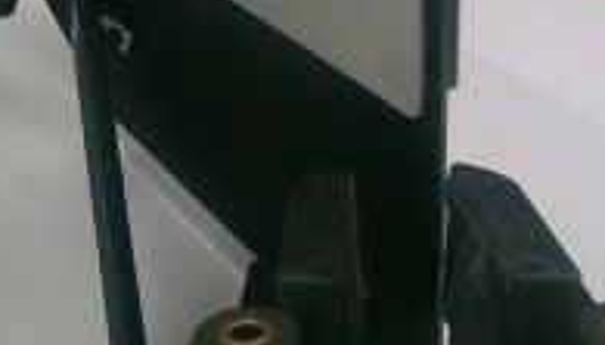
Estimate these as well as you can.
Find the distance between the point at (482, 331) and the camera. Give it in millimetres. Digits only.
79
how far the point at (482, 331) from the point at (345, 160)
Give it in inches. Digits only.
1.4
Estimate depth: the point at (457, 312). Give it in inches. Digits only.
3.4
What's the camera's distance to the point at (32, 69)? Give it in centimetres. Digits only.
30.1
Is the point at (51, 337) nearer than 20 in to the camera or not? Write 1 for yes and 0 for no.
1
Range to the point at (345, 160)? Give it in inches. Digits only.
4.1
